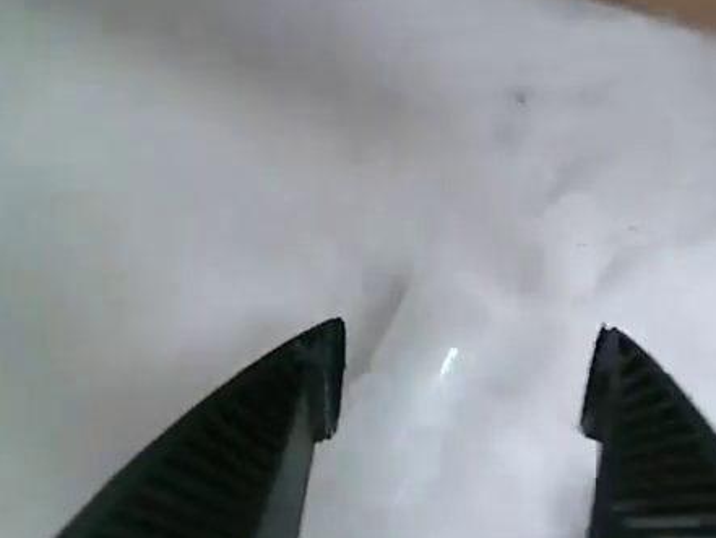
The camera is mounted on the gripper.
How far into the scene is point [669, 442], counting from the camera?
9.9 centimetres
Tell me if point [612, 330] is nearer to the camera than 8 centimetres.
No
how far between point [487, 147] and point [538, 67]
1.6 centimetres
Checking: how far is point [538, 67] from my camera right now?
12.7 centimetres
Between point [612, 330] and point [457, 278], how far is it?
3.1 centimetres
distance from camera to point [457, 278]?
14.0 centimetres
